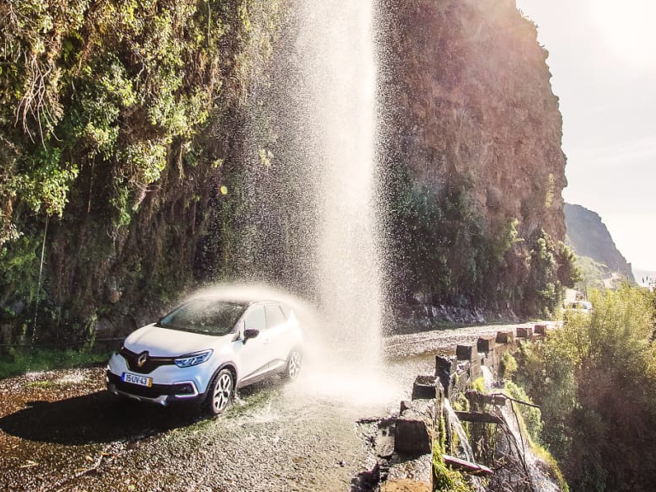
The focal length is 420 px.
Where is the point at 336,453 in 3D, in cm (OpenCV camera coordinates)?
(11, 266, 534)

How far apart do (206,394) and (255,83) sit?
11221 millimetres

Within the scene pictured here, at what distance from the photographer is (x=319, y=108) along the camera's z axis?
857 inches

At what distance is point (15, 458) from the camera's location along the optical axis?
14.8 ft

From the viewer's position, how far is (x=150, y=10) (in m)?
8.66

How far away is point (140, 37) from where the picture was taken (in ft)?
28.7

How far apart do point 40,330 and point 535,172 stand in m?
49.6

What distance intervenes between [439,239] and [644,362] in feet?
41.7

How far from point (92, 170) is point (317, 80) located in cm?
1499

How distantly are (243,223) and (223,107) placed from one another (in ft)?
12.3

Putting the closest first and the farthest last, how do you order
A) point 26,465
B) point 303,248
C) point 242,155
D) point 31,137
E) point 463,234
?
point 26,465
point 31,137
point 242,155
point 303,248
point 463,234

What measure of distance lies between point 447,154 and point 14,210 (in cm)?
3025

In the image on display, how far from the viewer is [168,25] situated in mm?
9202

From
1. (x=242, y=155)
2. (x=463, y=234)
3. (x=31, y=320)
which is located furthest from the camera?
(x=463, y=234)

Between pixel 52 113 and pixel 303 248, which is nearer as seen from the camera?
pixel 52 113

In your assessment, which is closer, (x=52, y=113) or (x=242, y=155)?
(x=52, y=113)

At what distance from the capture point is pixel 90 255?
9.48m

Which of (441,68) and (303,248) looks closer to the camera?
(303,248)

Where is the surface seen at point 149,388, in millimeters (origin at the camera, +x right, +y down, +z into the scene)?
(-2395, 1912, 5580)

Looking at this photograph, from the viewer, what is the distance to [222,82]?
12.3 meters

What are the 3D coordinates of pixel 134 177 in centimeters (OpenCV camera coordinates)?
(-434, -154, 930)

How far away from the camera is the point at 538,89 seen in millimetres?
49578

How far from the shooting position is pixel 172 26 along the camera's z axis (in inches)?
381
